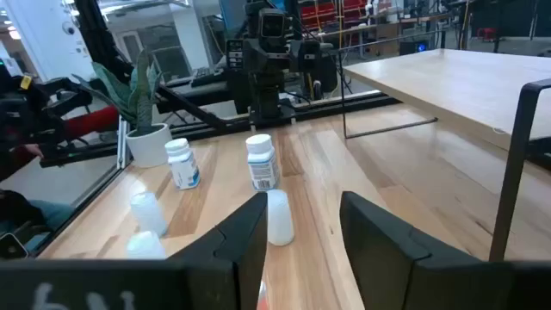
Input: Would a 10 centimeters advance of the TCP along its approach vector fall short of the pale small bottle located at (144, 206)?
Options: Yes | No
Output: Yes
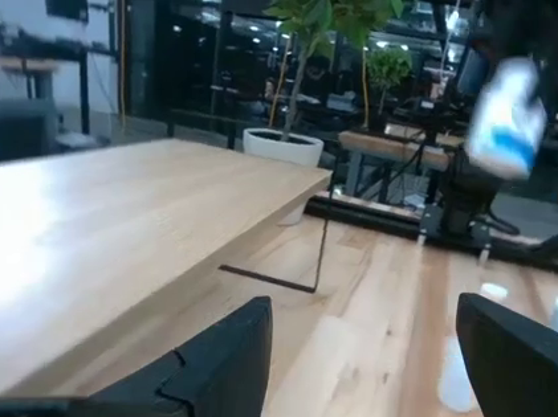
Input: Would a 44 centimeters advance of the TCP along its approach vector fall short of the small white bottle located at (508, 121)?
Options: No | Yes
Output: No
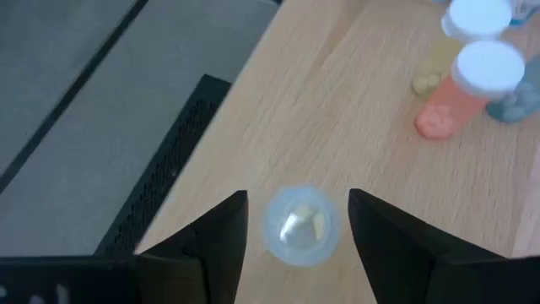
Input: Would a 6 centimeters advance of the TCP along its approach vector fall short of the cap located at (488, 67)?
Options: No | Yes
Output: No
